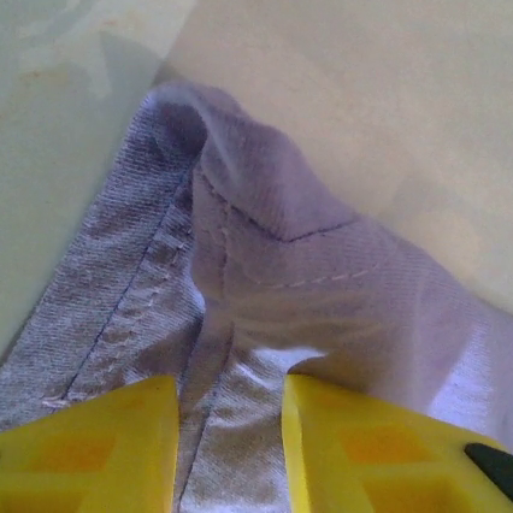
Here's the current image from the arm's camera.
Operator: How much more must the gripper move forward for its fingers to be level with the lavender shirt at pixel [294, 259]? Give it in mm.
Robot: 8 millimetres.
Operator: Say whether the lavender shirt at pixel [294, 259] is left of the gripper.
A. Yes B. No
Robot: B
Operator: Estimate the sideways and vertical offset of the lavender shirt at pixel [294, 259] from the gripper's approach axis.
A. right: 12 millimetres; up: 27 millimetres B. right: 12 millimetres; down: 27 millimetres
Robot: A
